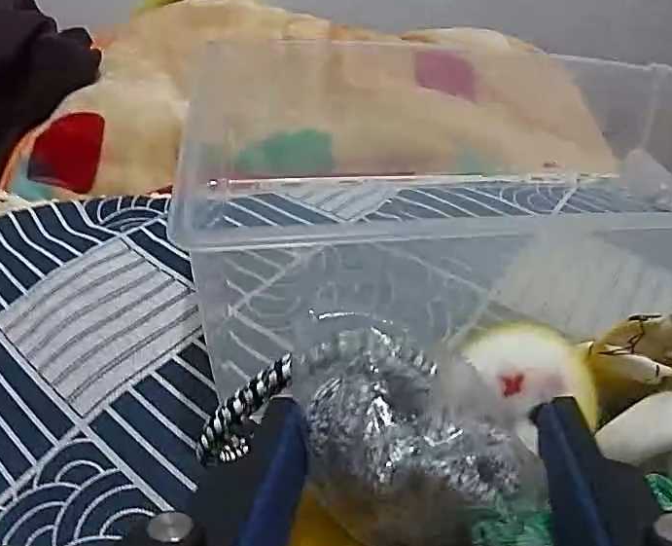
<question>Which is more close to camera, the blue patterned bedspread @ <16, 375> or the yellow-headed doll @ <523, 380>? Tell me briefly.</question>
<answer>The yellow-headed doll, it seems.</answer>
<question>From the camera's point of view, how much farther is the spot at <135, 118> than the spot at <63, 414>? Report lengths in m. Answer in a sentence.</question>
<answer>Depth difference is 0.385 meters.</answer>
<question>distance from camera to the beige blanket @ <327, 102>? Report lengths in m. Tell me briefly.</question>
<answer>Somewhere near 0.285 meters.</answer>
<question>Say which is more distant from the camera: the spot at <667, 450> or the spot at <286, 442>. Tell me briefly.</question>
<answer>Looks like the spot at <667, 450>.</answer>
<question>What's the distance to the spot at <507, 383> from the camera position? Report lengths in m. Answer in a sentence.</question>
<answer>It's roughly 0.148 meters from the lens.</answer>
